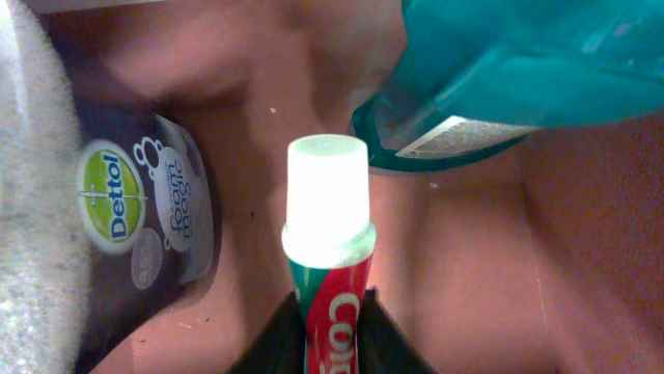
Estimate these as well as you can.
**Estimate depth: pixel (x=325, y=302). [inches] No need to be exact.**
Approximately 3 in.

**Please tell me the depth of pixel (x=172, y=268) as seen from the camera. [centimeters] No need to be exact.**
Approximately 10 cm.

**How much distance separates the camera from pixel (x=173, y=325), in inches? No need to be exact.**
Approximately 6 in.

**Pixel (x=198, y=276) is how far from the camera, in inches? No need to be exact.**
Approximately 5 in.

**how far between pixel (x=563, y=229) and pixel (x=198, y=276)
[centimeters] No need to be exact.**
Approximately 15 cm.

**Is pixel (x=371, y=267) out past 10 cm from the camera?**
Yes.

